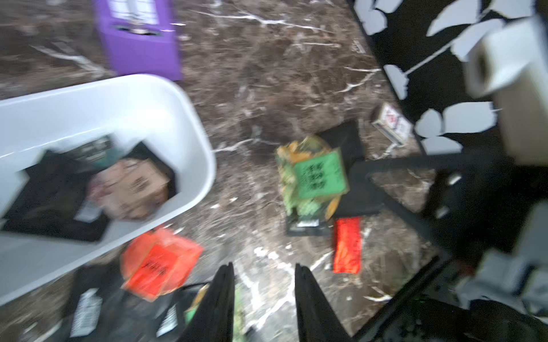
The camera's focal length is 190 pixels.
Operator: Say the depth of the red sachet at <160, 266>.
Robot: 23.7 cm
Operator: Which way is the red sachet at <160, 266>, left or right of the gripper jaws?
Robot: left
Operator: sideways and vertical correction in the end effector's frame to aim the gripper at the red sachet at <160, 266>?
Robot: left by 13.4 cm, then down by 12.3 cm
